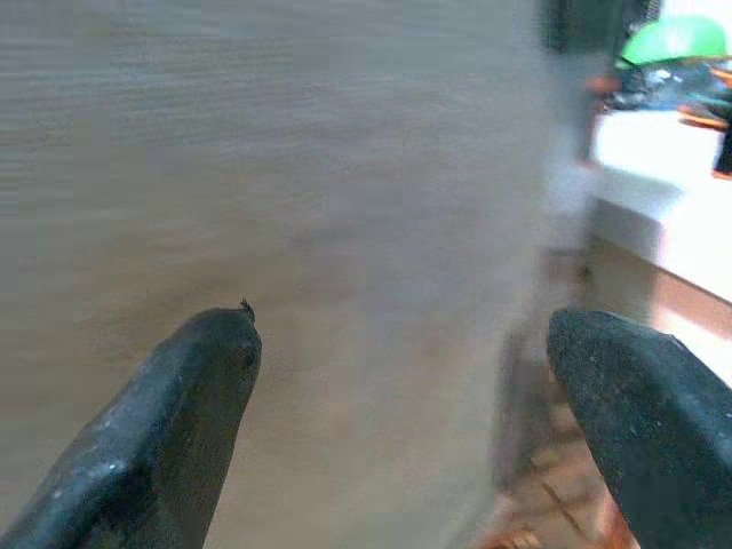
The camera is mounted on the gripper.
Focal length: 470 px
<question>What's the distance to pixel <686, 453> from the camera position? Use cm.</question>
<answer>The depth is 6.0 cm.</answer>
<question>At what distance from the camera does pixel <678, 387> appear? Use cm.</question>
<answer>It's about 6.5 cm away.</answer>
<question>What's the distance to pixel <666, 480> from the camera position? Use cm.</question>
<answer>Estimated at 6.4 cm.</answer>
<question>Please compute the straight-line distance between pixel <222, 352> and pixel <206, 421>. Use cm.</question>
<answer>Estimated: 1.3 cm.</answer>
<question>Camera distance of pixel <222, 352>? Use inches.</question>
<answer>I'd say 3.2 in.</answer>
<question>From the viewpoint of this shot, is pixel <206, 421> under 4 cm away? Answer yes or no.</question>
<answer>No.</answer>
